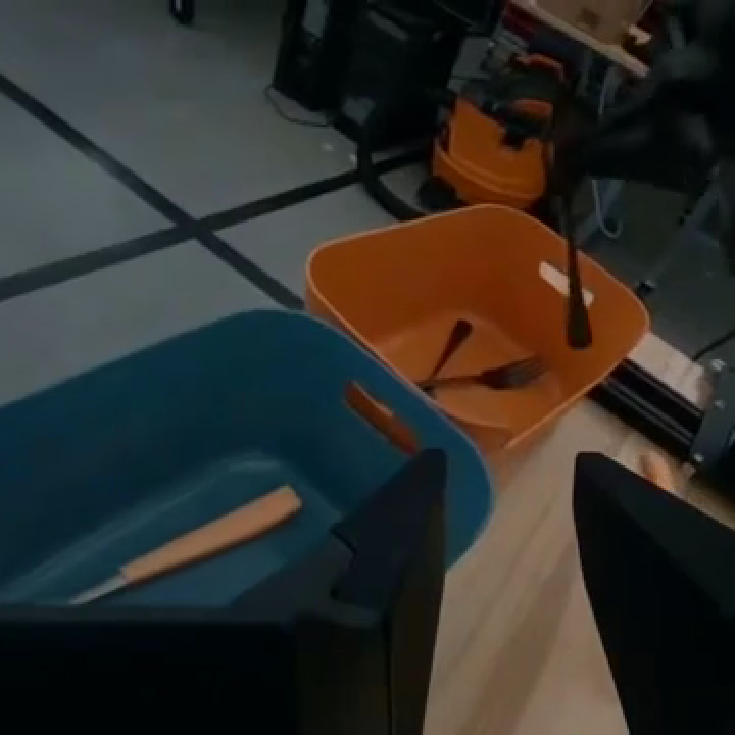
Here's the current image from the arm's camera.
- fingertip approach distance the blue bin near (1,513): 16.8 centimeters
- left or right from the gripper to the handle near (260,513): left
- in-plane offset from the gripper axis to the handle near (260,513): left: 13.6 centimeters, down: 16.5 centimeters
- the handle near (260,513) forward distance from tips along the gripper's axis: 25.8 centimeters
